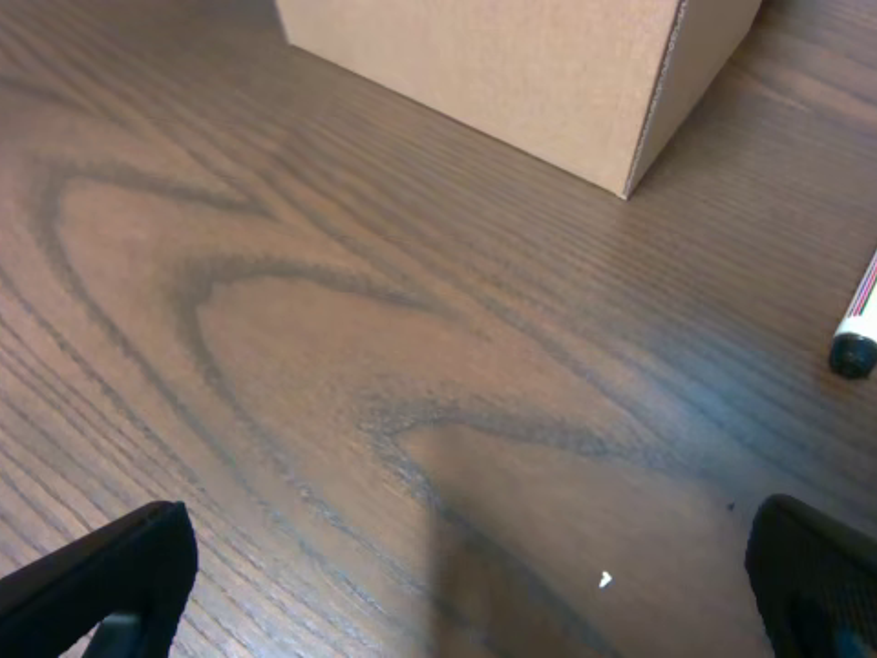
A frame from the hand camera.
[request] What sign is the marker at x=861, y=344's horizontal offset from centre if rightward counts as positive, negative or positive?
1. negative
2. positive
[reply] 2
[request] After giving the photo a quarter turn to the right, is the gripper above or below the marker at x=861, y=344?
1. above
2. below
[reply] 1
